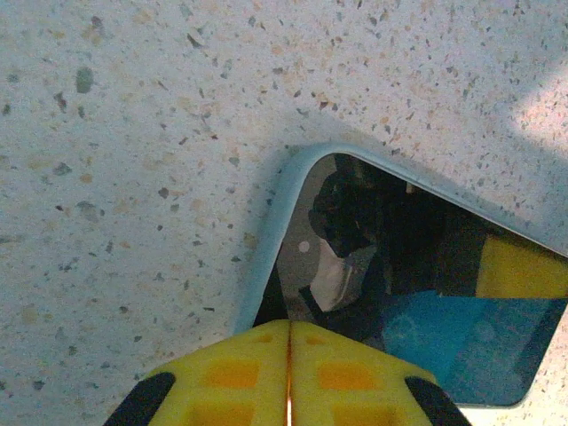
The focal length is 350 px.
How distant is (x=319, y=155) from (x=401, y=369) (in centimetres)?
5.7

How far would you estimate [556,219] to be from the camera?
0.168 metres

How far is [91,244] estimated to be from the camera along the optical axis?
0.259ft

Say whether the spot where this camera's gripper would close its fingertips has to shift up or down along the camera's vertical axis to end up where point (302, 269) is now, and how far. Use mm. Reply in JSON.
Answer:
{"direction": "up", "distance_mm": 18}

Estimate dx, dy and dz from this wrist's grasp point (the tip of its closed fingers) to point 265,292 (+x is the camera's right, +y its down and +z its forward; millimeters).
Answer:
(-6, -12, 2)

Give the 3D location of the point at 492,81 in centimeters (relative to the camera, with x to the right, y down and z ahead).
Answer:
(8.2, -5.2, 13.5)

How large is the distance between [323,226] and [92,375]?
0.070 metres

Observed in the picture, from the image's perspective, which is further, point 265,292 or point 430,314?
point 430,314

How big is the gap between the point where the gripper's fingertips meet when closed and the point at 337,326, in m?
0.022

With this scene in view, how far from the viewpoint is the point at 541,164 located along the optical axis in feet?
0.515

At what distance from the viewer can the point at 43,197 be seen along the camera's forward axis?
0.074m

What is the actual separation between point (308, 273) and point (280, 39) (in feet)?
0.216

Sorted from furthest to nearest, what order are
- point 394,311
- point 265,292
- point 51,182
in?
point 394,311 → point 265,292 → point 51,182

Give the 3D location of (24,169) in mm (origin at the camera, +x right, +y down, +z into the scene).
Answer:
(-54, -9, 71)

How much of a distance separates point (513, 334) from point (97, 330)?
0.170 m

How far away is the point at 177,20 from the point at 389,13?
67 mm

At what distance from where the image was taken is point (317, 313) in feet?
0.343

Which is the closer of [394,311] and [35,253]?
[35,253]

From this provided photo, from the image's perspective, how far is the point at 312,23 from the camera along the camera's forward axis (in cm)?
9.7

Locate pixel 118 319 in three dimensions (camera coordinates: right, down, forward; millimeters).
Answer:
(-40, 26, 83)

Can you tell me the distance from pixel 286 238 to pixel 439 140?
7.2 cm

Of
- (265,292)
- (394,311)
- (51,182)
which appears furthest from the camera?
(394,311)

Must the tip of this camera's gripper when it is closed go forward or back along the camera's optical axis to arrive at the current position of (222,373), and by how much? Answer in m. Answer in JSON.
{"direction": "back", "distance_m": 0.026}

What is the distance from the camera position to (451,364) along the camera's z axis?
5.41 inches

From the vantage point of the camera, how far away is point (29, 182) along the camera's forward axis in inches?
2.84

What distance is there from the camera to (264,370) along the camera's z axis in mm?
65
